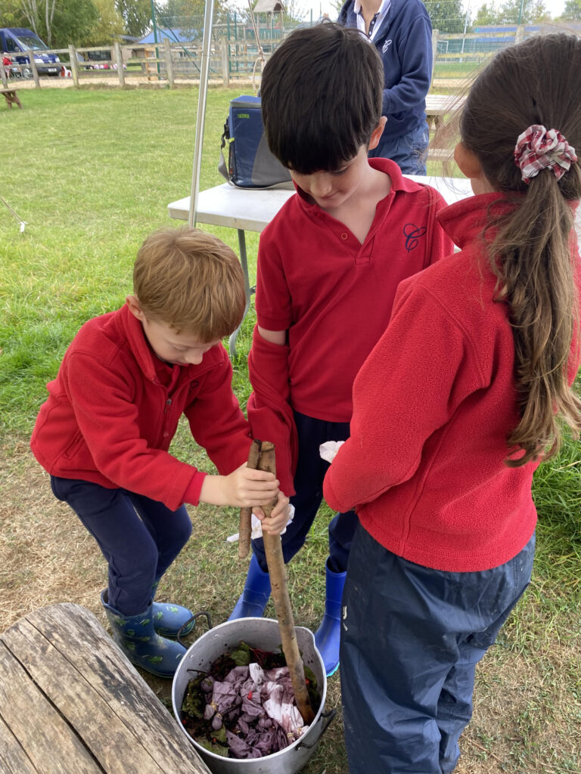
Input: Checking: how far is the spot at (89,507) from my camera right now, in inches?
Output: 61.7 inches
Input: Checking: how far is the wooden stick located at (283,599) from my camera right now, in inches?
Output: 58.0 inches
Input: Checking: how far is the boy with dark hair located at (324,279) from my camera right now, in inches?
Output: 57.3 inches
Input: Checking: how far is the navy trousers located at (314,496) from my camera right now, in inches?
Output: 67.8 inches
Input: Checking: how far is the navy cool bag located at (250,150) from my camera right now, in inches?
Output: 111.0 inches
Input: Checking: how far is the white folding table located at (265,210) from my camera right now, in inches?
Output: 103.5 inches
